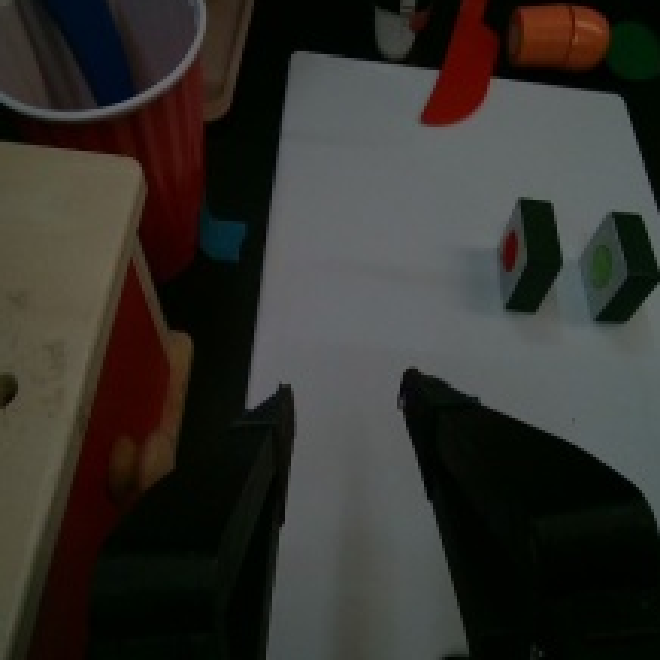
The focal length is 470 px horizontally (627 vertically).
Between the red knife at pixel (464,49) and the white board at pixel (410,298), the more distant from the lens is the red knife.
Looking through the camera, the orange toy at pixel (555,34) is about 344 millimetres away.
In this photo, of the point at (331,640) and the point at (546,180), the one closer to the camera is the point at (331,640).
